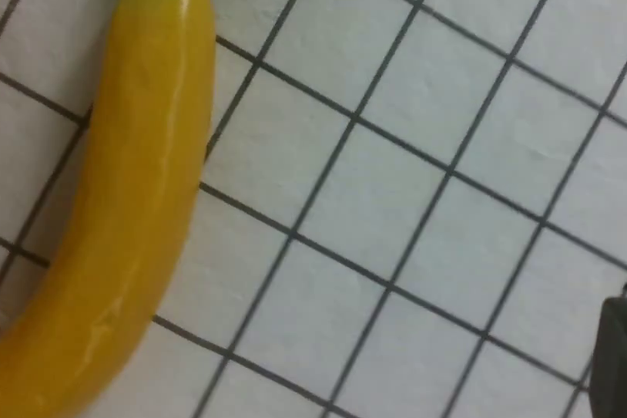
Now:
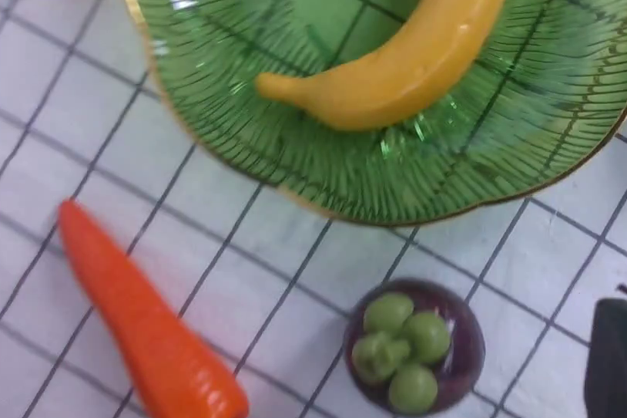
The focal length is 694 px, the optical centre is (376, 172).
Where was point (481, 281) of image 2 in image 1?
out of view
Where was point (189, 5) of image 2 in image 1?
out of view
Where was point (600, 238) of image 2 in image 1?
out of view
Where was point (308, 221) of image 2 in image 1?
out of view
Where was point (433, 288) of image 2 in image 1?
out of view
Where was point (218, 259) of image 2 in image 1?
out of view
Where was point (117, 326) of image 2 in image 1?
out of view
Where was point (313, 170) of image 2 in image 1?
out of view
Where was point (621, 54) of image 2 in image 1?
out of view
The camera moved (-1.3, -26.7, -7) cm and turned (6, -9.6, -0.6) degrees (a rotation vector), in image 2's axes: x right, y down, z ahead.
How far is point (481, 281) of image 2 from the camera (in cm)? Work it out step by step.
Same point in image 1: out of view, so can't triangulate
Estimated depth: about 34.8 cm
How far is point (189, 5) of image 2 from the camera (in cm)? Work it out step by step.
Same point in image 1: out of view, so can't triangulate
Estimated depth: about 34.8 cm
